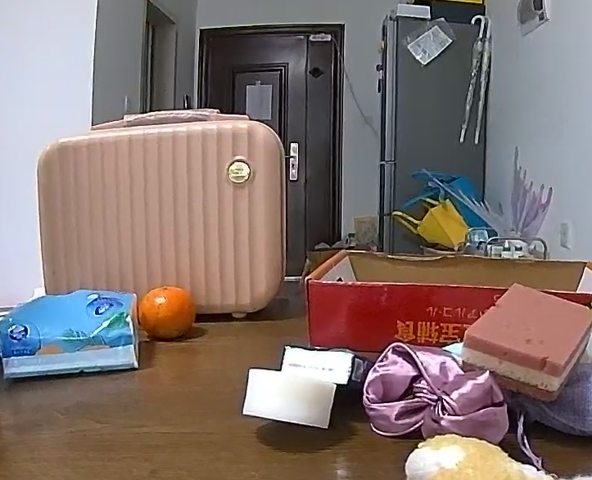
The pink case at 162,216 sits 71 cm from the camera.
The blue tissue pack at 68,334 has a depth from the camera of 53 cm.
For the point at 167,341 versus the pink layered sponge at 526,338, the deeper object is the point at 167,341.
